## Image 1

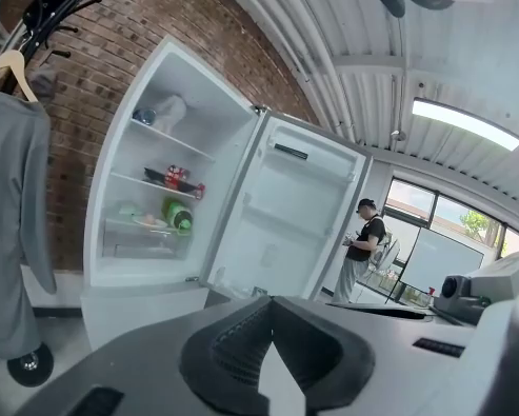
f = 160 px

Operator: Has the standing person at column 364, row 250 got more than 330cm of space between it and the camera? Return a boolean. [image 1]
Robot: false
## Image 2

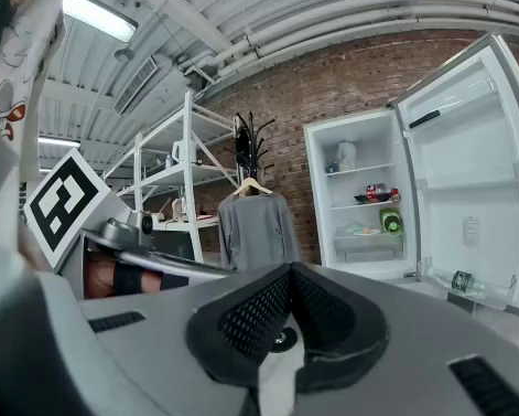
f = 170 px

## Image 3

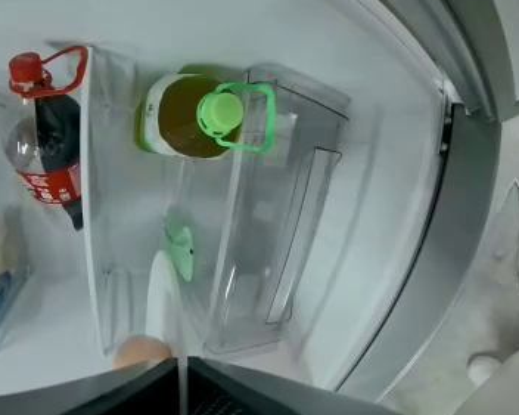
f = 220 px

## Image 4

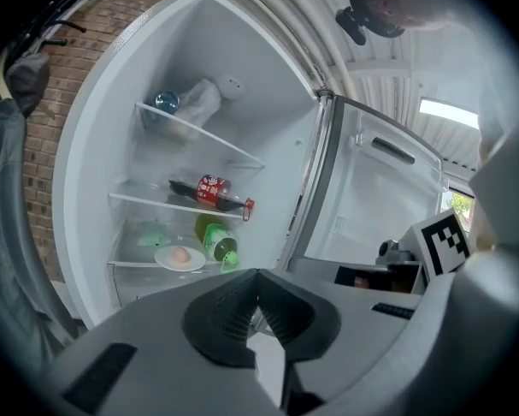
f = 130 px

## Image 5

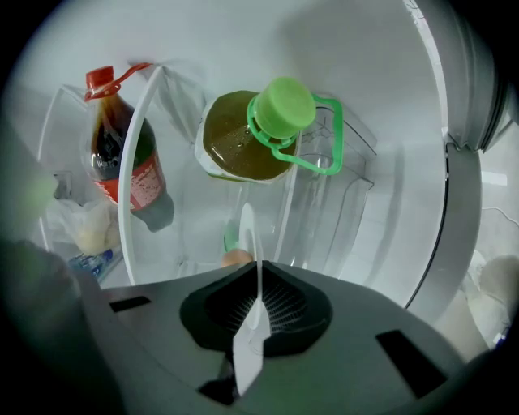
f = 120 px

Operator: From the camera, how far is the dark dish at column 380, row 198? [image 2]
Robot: about 74.9cm
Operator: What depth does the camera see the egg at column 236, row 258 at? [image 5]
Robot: about 13.2cm
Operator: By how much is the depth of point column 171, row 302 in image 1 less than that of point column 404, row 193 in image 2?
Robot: 9.1cm
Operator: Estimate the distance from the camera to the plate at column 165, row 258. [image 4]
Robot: about 30.7cm
